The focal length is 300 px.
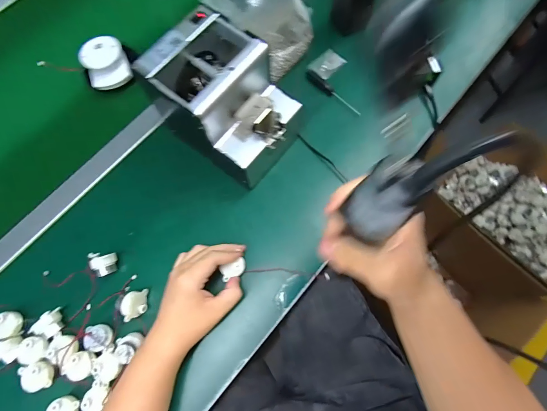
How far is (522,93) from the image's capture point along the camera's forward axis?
130.9 centimetres

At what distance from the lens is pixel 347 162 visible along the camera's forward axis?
492 millimetres

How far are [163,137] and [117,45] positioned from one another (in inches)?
6.44

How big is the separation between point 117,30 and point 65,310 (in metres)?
0.727

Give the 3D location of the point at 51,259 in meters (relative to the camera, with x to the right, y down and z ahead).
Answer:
(-0.317, 0.077, 0.430)

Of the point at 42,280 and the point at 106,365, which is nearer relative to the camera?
the point at 106,365

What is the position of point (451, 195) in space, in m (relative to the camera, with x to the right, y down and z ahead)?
(0.566, -0.032, 0.955)

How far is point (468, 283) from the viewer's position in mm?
987

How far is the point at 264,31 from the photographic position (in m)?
0.449

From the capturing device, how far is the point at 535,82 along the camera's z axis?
4.067 feet

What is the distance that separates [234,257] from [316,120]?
266mm

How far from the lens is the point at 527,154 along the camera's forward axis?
0.937m

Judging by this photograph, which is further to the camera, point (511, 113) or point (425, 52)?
point (511, 113)

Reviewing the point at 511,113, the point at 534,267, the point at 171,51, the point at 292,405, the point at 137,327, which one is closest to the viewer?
the point at 171,51

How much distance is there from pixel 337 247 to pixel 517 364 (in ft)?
3.970

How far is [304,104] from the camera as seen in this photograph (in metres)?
0.506

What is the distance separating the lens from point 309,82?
51.1cm

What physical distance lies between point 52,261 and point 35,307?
63 mm

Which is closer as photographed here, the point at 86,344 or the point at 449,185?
the point at 86,344

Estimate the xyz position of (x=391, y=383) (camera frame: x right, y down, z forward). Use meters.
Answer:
(0.194, 0.291, 0.493)

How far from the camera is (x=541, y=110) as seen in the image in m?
1.294

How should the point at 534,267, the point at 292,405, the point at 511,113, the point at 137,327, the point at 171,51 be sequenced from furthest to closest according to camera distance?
the point at 511,113, the point at 534,267, the point at 292,405, the point at 137,327, the point at 171,51

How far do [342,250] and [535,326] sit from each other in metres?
0.958
